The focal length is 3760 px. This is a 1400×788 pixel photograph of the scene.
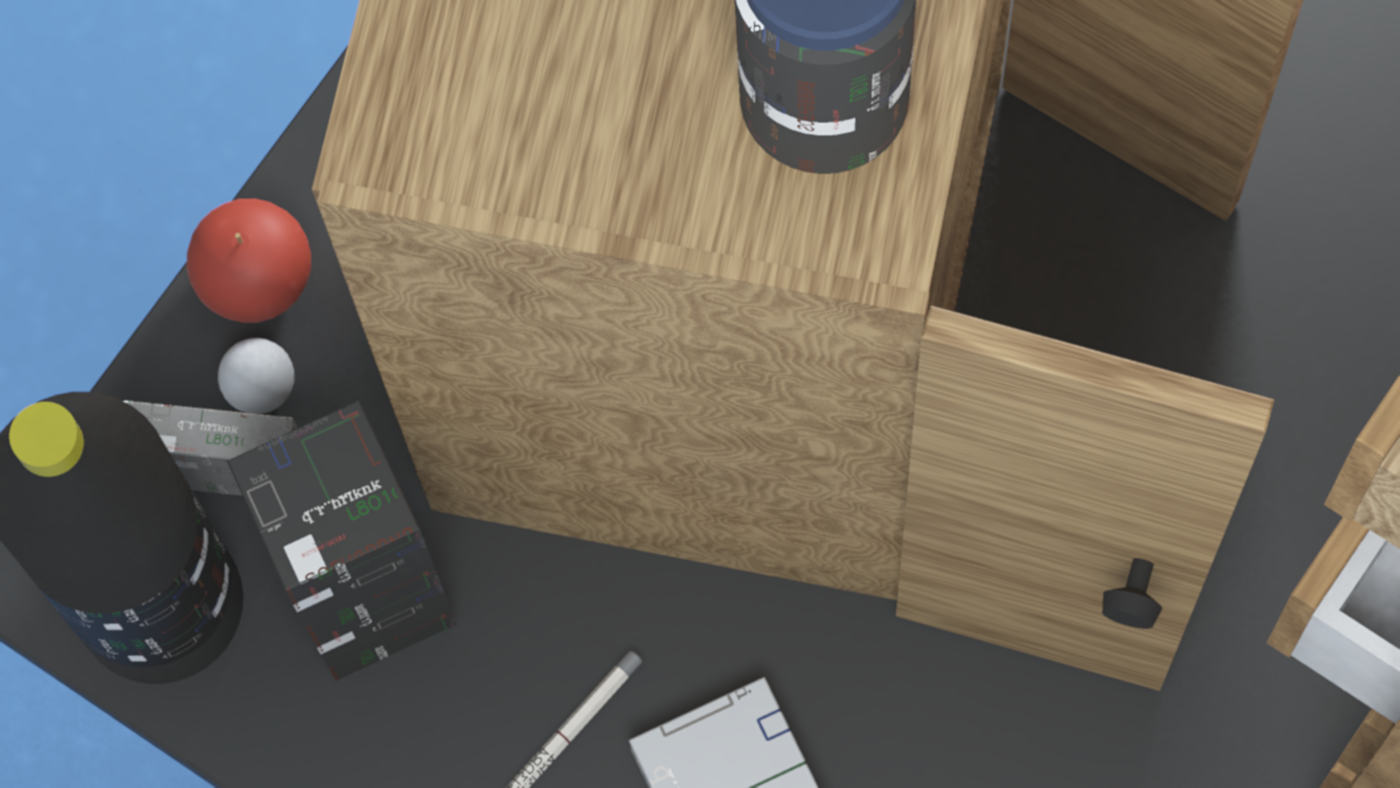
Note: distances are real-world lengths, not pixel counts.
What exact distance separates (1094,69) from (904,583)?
0.935ft

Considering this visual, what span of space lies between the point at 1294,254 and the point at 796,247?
56.7 cm

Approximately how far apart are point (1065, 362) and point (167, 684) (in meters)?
0.645

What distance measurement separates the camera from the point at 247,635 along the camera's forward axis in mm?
1957

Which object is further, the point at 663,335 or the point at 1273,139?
the point at 1273,139

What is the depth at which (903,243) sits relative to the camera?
150.7 centimetres

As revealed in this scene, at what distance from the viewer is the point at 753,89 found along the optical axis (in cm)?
146.1

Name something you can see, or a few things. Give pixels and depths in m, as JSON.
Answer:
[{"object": "ball", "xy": [256, 376], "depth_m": 1.958}, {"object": "bottle", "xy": [116, 537], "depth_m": 1.720}]

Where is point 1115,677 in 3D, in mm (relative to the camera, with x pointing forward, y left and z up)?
(1933, -214, -146)

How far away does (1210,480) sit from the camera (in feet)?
5.127

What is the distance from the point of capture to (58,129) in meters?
2.932

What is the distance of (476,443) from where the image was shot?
182.7cm

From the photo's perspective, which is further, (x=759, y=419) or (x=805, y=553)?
(x=805, y=553)

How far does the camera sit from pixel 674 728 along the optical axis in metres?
1.906

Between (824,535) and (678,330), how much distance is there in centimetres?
29.8

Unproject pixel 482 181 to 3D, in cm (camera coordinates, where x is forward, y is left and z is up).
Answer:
(152.0, 8.8, 8.6)

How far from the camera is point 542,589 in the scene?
6.430 ft
